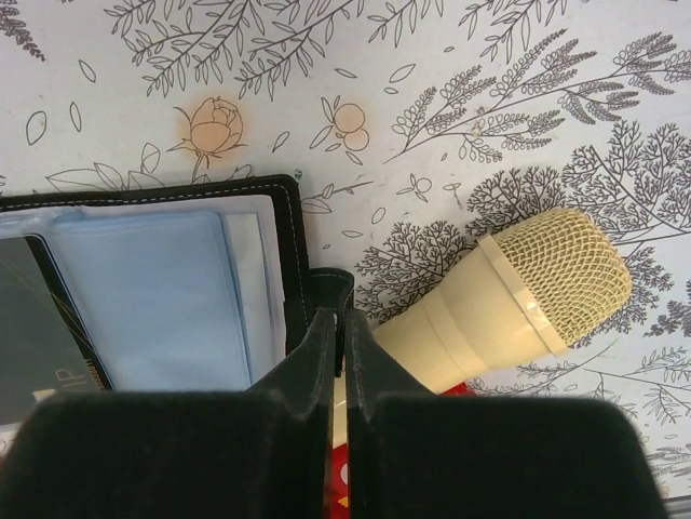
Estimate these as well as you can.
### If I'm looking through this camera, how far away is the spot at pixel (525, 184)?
About 16.0 cm

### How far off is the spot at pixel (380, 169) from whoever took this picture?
About 15.1 cm

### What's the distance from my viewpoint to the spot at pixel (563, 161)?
About 15.6 cm

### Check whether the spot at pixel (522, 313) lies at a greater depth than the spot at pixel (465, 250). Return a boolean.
False

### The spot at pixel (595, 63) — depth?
About 13.9 cm

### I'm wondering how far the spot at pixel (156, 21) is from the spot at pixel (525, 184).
About 13.5 cm

